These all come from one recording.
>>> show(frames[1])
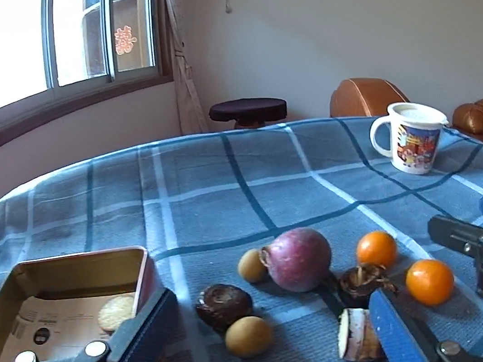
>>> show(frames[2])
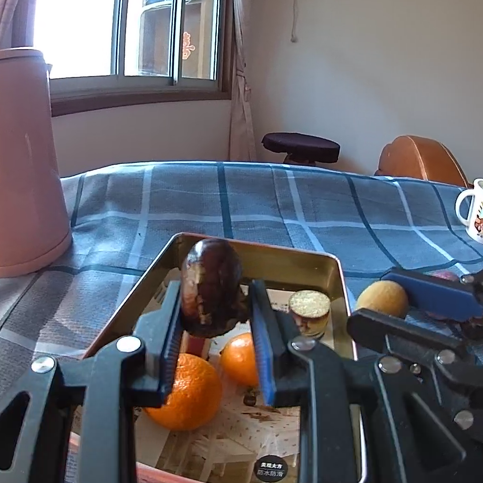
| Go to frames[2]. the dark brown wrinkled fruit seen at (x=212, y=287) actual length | 0.037 m |
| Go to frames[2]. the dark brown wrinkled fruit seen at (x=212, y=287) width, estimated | 0.022 m |
